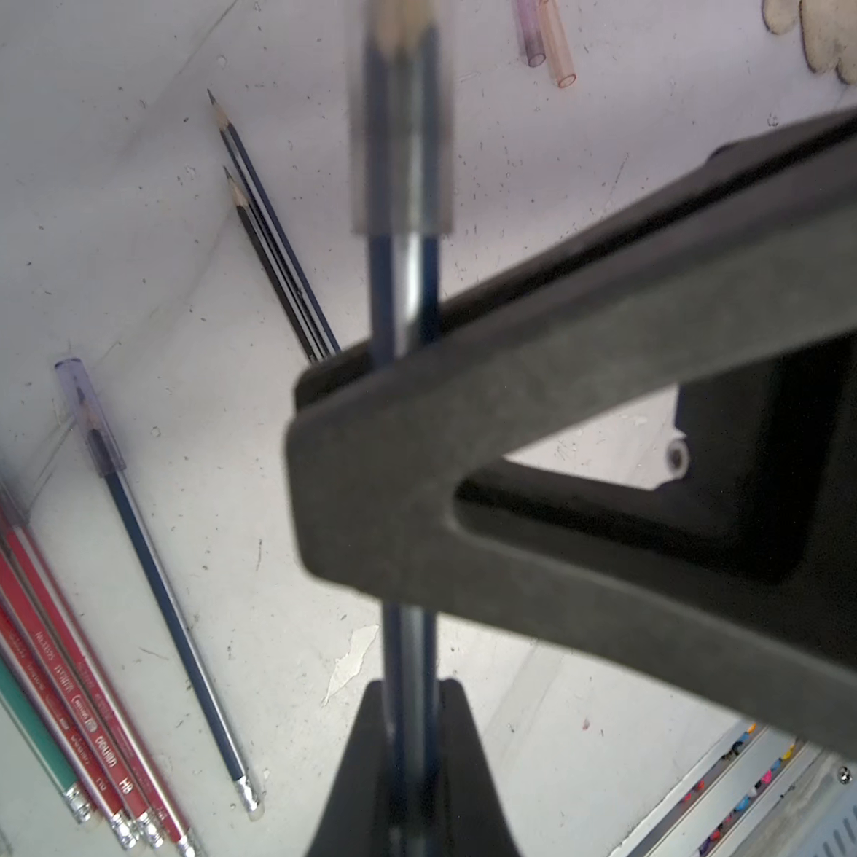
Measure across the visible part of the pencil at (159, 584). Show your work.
Physical size ~ 20.1 cm
Endpoints: (65, 360), (257, 818)
Size in the image = sqrt((257 - 65)**2 + (818 - 360)**2) = 497 px
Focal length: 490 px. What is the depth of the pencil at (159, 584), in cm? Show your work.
Depth = focal length * physical size / size in the image = 490 * 20.1 / 497 = 19.8 cm
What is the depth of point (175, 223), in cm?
22.2
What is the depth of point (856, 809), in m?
0.33
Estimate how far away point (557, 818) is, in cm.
26.1
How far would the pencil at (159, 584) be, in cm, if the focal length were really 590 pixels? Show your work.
Depth = focal length * physical size / size in the image = 590 * 20.1 / 497 = 23.9 cm
